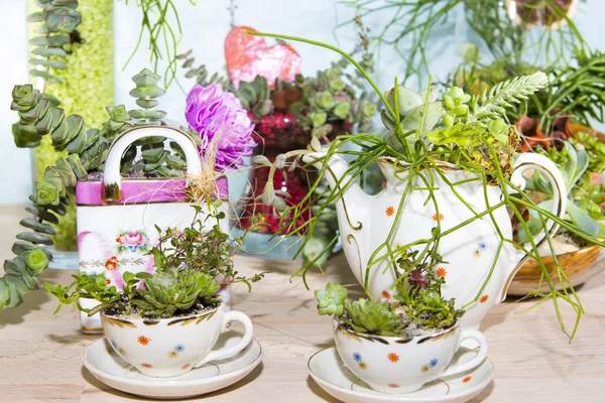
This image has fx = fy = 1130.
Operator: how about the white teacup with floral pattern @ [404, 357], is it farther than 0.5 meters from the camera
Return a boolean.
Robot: True
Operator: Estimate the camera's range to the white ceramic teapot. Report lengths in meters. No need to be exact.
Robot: 0.92 meters.
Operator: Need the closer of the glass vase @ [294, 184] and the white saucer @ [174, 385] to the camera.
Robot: The white saucer.
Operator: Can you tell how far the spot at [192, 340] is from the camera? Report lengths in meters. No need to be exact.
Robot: 0.86 meters.
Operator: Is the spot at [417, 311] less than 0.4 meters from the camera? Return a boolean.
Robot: False
